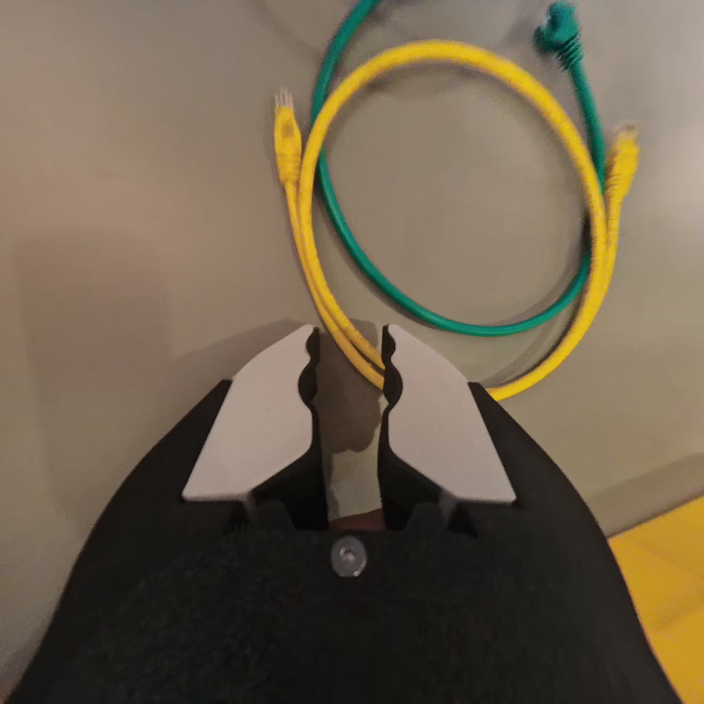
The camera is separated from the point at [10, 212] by 11.5 centimetres.
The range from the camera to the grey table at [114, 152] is 12.2 centimetres.
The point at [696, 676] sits 11.8 centimetres from the camera.
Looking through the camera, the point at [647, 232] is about 19.3 centimetres away.
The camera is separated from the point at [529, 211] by 17.2 centimetres.
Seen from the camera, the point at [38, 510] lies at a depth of 12.3 centimetres.
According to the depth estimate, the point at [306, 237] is 13.4 centimetres from the camera.
